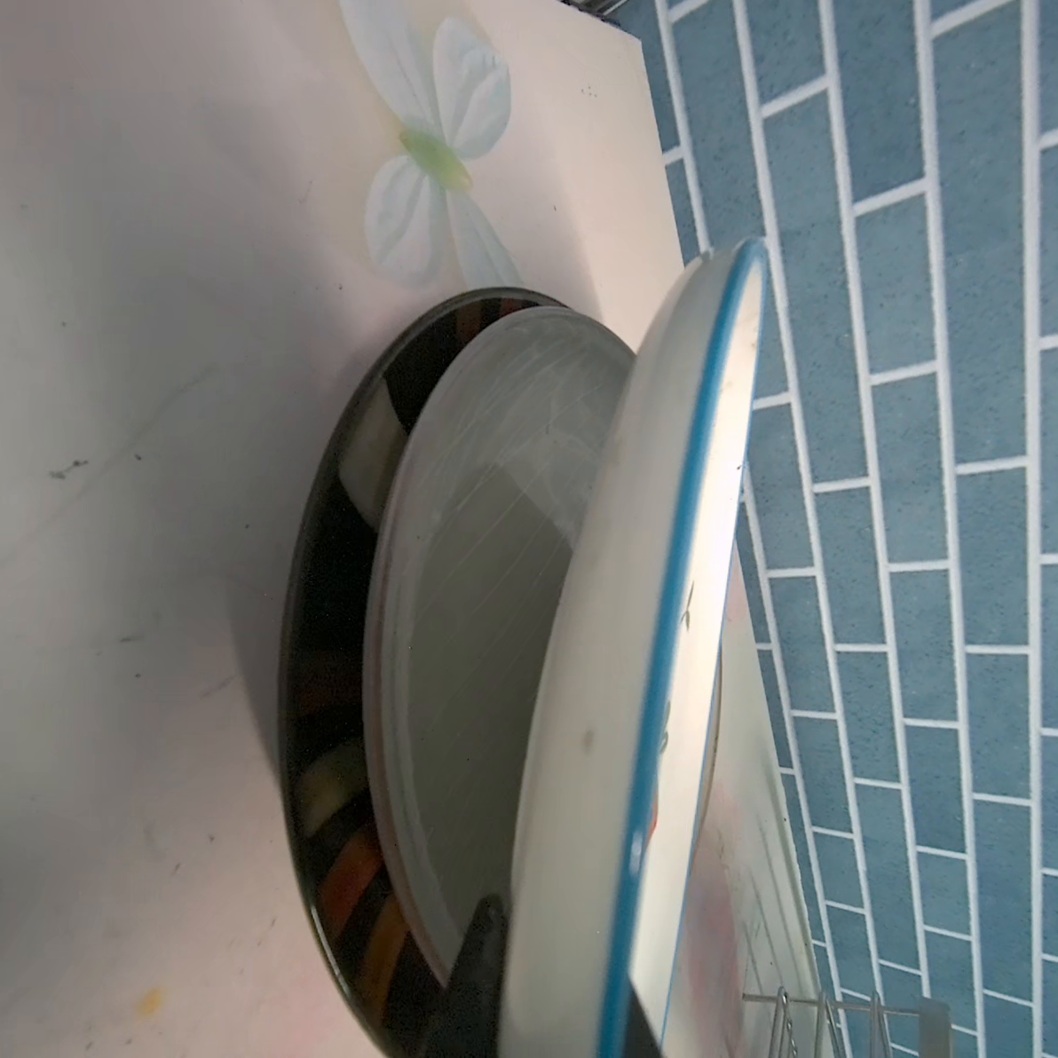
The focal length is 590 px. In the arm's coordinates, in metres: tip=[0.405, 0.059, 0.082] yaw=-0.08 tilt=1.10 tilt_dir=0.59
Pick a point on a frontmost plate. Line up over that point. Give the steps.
Frontmost plate: at (571, 934)
Spot straight below the gripper: (338, 868)
Offset right in the image ≈ -0.026 m (as if seen from straight overhead; perspective puts the point's pixel right of the landing spot)
Offset up in the image ≈ 0.012 m (as if seen from straight overhead; perspective puts the point's pixel below the landing spot)
Image right, in the arm's axes = (cos(yaw), sin(yaw)) = (cos(-0.08), sin(-0.08)) = (0.997, -0.080)
Image up, in the arm's axes = (-sin(yaw), cos(yaw)) = (0.080, 0.997)
Move = offset right × image right + offset up × image up = -0.026 × (0.997, -0.080) + 0.012 × (0.080, 0.997) = (-0.025, 0.014) m
New position = tip + move = (0.405, 0.059) + (-0.025, 0.014) = (0.380, 0.073) m
Length of the move = √((-0.025)² + 0.014²) = 0.029 m
Lined up to begin with (within 0.02 m)? 0.029 ≥ 0.02, so no
